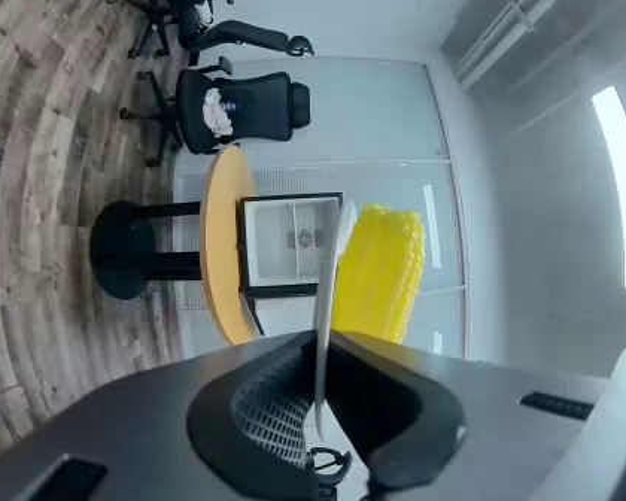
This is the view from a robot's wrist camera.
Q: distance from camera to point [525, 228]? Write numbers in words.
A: one thousand seven hundred seventy-one millimetres
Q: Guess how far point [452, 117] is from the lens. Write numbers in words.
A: one thousand six hundred ninety-four millimetres
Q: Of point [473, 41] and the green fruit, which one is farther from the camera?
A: green fruit not visible
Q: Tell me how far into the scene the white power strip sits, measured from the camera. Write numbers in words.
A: can't see any white power strip
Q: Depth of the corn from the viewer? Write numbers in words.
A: one hundred eleven millimetres
